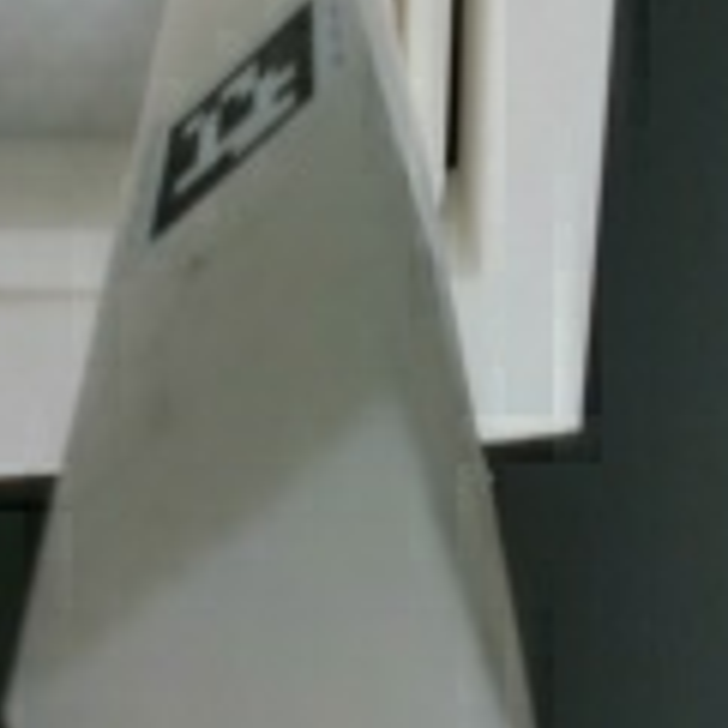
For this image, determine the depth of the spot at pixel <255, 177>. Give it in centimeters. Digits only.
9.2
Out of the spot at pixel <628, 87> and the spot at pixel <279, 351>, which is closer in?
spot at pixel <279, 351>
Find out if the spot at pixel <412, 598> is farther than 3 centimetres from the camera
Yes
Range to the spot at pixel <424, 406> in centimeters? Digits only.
6.6
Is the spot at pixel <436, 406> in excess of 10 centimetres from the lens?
No
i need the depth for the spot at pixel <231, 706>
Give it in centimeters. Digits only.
6.5
